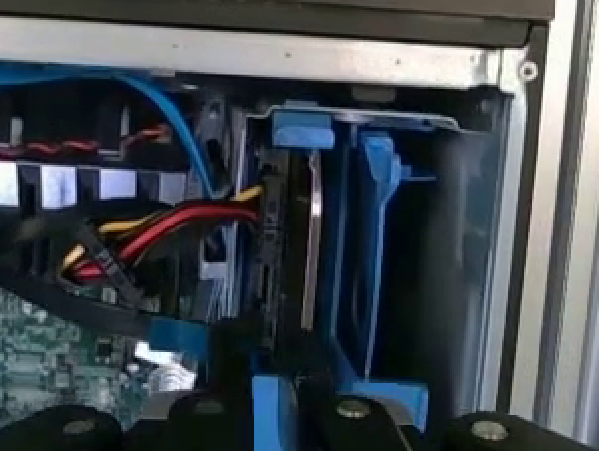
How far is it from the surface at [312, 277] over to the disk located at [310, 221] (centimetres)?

roughly 1.6 cm

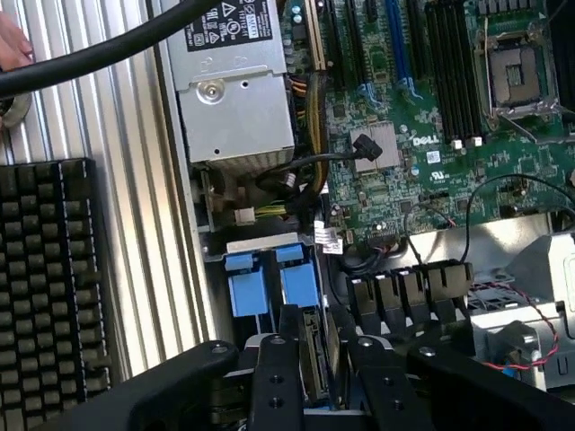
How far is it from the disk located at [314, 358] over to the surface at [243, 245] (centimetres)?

roughly 8.8 cm

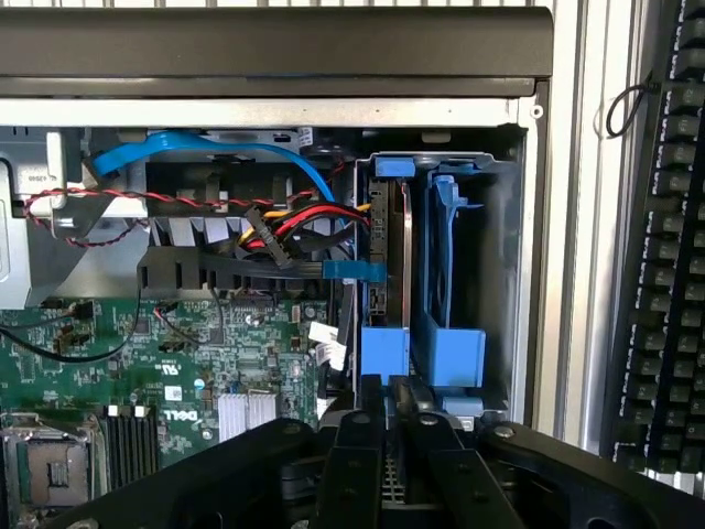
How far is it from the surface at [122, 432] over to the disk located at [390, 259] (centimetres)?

roughly 28.0 cm

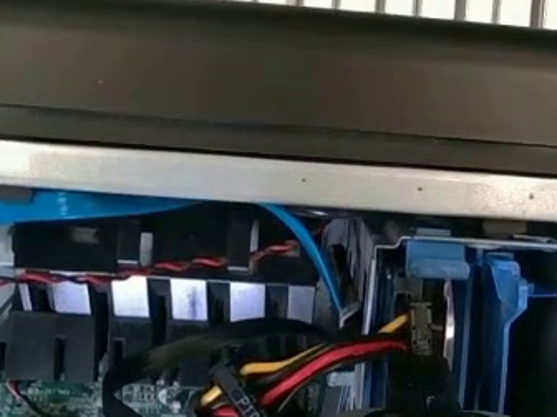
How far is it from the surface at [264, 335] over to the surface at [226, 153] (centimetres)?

roughly 8.6 cm

